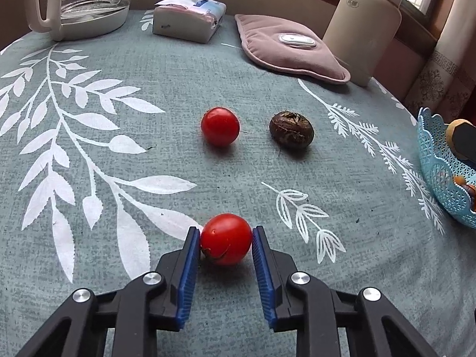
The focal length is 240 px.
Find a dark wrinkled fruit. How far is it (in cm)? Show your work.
Position in the image: (291, 129)
Edge pixels: (271, 119), (312, 140)
Span in the image = sqrt((312 - 271)^2 + (140 - 119)^2) = 46 px
Actual span: about 3.9 cm
Distance = focal length * actual span / span in the image = 240 * 3.9 / 46 = 20.3 cm
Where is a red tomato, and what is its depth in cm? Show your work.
Position in the image: (227, 234)
Edge pixels: (211, 260), (240, 217)
Span in the image = sqrt((240 - 211)^2 + (260 - 217)^2) = 52 px
Actual span: about 2.5 cm
Distance = focal length * actual span / span in the image = 240 * 2.5 / 52 = 11.5 cm
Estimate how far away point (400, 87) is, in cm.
74.5
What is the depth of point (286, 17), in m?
0.51
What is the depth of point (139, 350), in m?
0.04
